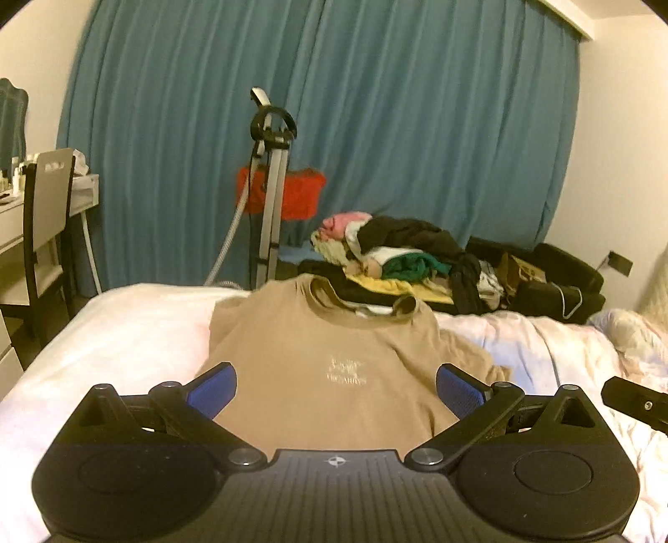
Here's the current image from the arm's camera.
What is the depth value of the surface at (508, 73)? 1.252 meters
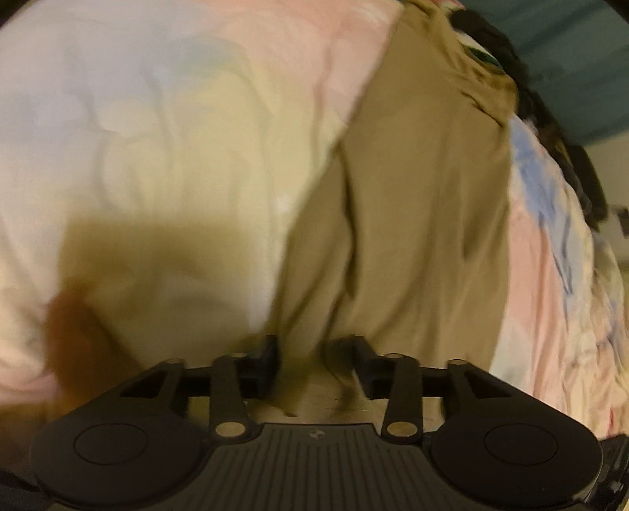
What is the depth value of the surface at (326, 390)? 0.154 meters
